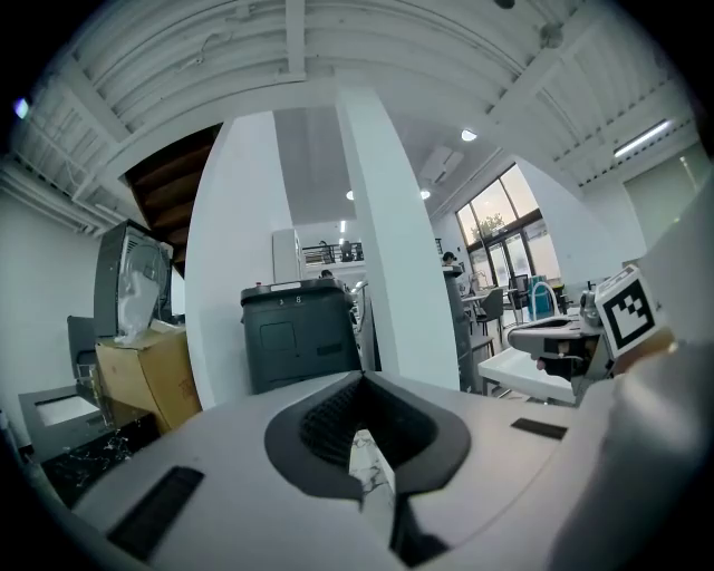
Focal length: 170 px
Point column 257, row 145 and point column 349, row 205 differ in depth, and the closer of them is point column 257, row 145.
